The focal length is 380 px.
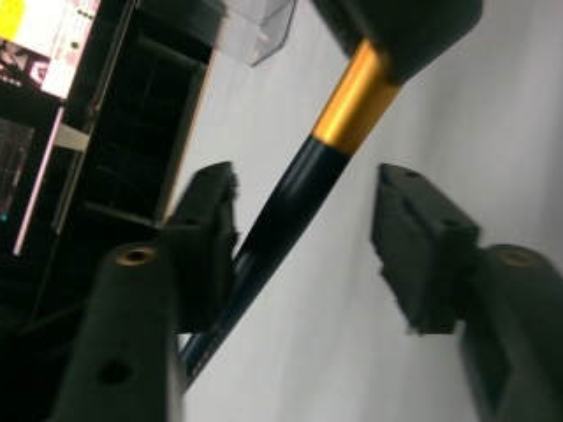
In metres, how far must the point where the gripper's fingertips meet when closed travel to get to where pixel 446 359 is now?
0.058

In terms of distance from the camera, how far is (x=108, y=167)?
169.8 centimetres

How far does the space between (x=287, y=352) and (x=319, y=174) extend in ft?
0.366

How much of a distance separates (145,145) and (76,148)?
0.545m

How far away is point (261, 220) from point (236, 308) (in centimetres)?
2.5

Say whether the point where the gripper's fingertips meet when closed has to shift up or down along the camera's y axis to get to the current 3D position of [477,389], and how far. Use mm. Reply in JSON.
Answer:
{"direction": "down", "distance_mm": 30}

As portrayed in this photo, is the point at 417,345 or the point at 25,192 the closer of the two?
the point at 417,345

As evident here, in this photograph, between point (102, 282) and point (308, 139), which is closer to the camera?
point (102, 282)

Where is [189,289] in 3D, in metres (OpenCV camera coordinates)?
(-0.020, 0.017, 0.084)

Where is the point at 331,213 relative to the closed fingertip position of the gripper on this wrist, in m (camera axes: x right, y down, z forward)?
(0.015, -0.001, 0.069)

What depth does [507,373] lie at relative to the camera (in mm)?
60

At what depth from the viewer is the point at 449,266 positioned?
0.074m

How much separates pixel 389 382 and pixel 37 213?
1.753 m

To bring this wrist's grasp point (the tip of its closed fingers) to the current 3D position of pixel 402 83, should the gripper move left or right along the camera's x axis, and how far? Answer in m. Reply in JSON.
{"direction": "right", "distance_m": 0.017}

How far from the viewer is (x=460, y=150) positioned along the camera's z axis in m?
0.130

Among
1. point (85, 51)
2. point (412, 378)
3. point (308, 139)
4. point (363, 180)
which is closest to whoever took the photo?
point (308, 139)

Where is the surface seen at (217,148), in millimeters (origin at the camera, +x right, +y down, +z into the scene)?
(-60, -58, 354)

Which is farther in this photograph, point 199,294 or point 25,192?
point 25,192

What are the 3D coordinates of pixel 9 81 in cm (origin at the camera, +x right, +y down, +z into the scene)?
(-102.8, -48.9, 142.3)

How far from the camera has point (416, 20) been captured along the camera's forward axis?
7.1 cm

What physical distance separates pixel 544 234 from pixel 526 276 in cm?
4.3

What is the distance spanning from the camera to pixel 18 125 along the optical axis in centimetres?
142.6

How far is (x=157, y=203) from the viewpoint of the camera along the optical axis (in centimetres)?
177.1

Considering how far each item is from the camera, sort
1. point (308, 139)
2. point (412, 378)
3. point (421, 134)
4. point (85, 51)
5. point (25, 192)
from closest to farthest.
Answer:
point (308, 139), point (412, 378), point (421, 134), point (25, 192), point (85, 51)

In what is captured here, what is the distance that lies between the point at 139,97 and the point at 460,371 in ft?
6.234

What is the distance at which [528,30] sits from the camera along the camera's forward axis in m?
0.121

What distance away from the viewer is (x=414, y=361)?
12.2cm
